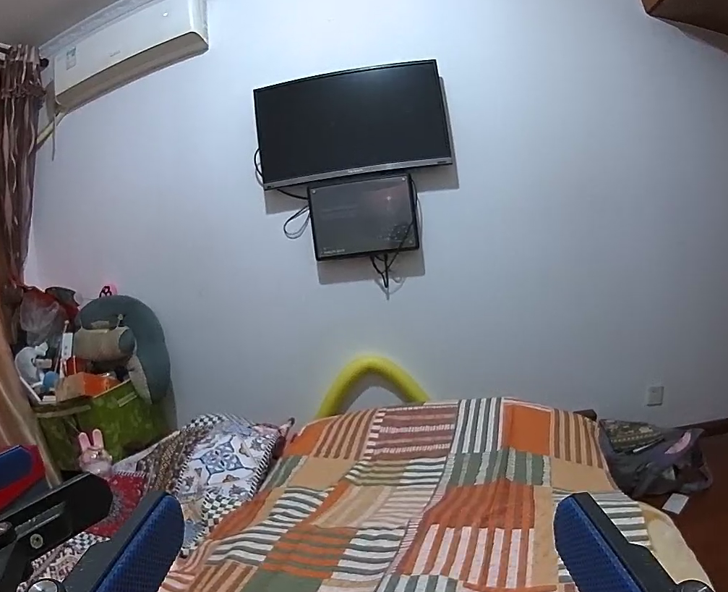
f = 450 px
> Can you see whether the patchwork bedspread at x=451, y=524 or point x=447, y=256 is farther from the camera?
point x=447, y=256
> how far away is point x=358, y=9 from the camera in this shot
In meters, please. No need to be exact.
around 1.6 m
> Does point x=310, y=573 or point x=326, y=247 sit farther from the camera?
point x=326, y=247
